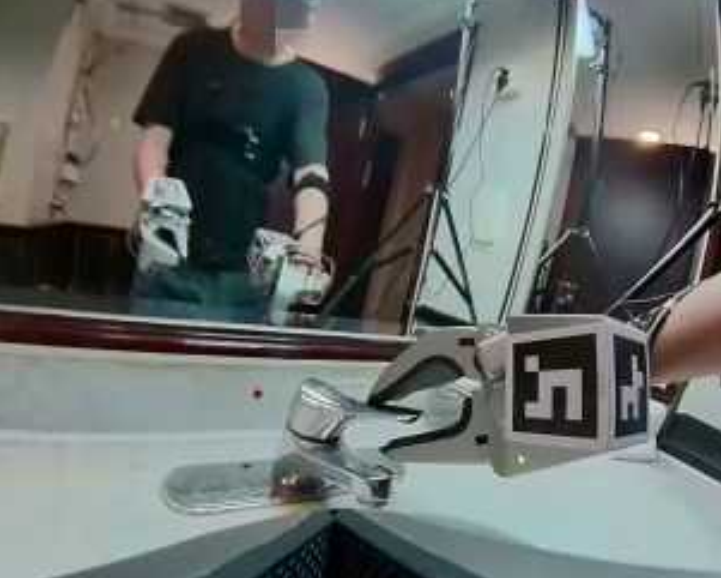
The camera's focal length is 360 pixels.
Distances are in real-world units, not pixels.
point-to-point distance point (540, 392)–point (259, 557)	6.3 inches
camera-to-point (255, 121) distance	37.0 inches
sensor-to-point (259, 557) distance	2.7 inches
depth reading for point (132, 17)	58.3 inches
depth at point (585, 73)	33.4 inches
further back: point (370, 15) or point (540, 392)	point (370, 15)
range to point (437, 17)	62.0 inches
